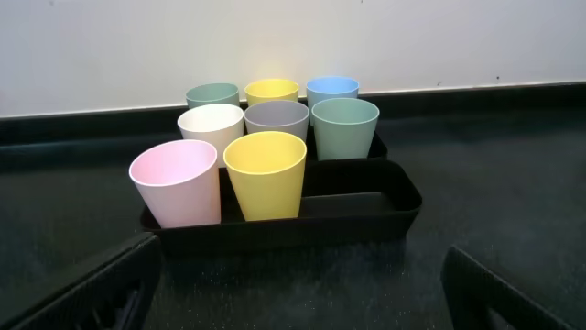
Prompt: How broad is the yellow cup at x=265, y=155, in cm? Reply in plain English.
Response: 6.4 cm, roughly.

Prompt: Edge to edge, how wide is the pink-white cup at x=174, y=170, in cm? Reply in plain English.
Response: Just about 6.6 cm.

Prompt: Depth comparison between the black tray at x=361, y=197 and the pink-white cup at x=174, y=170: which is farther? Reply in plain English.
Response: The black tray is more distant.

